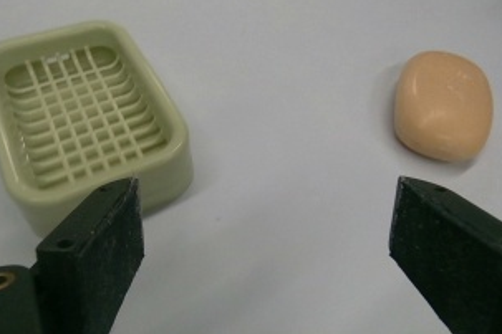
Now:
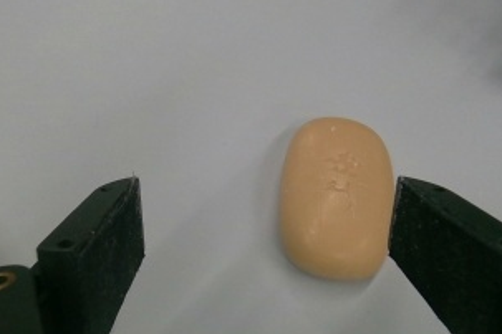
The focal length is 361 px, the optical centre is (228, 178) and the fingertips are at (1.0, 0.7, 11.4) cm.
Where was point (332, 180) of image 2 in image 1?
[445, 83]
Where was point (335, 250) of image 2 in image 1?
[444, 132]
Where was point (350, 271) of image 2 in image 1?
[454, 150]
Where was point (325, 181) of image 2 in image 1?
[439, 83]
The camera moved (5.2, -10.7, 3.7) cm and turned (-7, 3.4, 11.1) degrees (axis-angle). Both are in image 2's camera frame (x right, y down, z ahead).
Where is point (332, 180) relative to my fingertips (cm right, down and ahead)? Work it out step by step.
Same point in image 1: (445, 83)
Lens distortion: small
Corrected for the turn = (445, 83) rotated by (7, -3.4, -11.1) degrees = (400, -1)
Disparity in y = -1 - 180 = -181 px
Pixels from centre = -1 - 178 = -179 px
Depth = (focal length * move down - pixels from centre * move ahead) / disparity = (361 * (-10.7) - (-179) * 3.7) / (-181) = (-3862.7 - (-662.3)) / (-181) = -3200.4 / (-181) = 17.7 cm
Right of the camera = (x - centre x) * depth / focal length = (332 - 228) * 17.7 / 361 = 5.1 cm
Down from the camera = (y - centre y) * depth / focal length = (180 - 178) * 17.7 / 361 = 0.1 cm
Offset = (right, down, depth) - fingertips = (5.1, 0.1, 17.7) - (1.0, 0.7, 11.4) = (4.1, -0.6, 6.3) cm
Between the fingers? no
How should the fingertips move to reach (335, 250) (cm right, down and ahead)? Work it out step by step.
Same point in image 1: (444, 132)
Lens distortion: small
Corrected for the turn = (444, 132) rotated by (7, -3.4, -11.1) degrees = (405, 50)
Disparity in y = 50 - 250 = -200 px
Pixels from centre = 50 - 178 = -128 px
Depth = (focal length * move down - pixels from centre * move ahead) / disparity = (361 * (-10.7) - (-128) * 3.7) / (-200) = (-3862.7 - (-473.6)) / (-200) = -3389.1 / (-200) = 16.9 cm
Right of the camera = (x - centre x) * depth / focal length = (335 - 228) * 16.9 / 361 = 5.0 cm
Down from the camera = (y - centre y) * depth / focal length = (250 - 178) * 16.9 / 361 = 3.4 cm
Offset = (right, down, depth) - fingertips = (5.0, 3.4, 16.9) - (1.0, 0.7, 11.4) = (4.0, 2.7, 5.5) cm
Between the fingers? no
